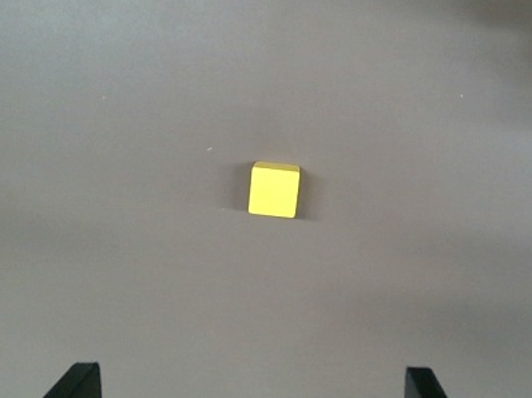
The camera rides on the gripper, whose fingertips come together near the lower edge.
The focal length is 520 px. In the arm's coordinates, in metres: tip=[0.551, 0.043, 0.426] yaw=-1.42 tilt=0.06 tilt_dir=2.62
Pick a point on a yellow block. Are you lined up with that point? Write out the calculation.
Yellow block: at (276, 182)
Where the gripper would land: (292, 188)
Offset right in the image ≈ -0.017 m
Offset up in the image ≈ 0.006 m
Image right, in the arm's axes = (cos(yaw), sin(yaw)) = (cos(-1.42), sin(-1.42)) = (0.150, -0.989)
Image up, in the arm's axes = (-sin(yaw), cos(yaw)) = (0.989, 0.150)
Move = offset right × image right + offset up × image up = -0.017 × (0.150, -0.989) + 0.006 × (0.989, 0.150) = (0.003, 0.018) m
New position = tip + move = (0.551, 0.043) + (0.003, 0.018) = (0.554, 0.061) m
Distance to move = √(0.003² + 0.018²) = 0.018 m
Lined up (within 0.02 m)? 0.018 < 0.02, so yes
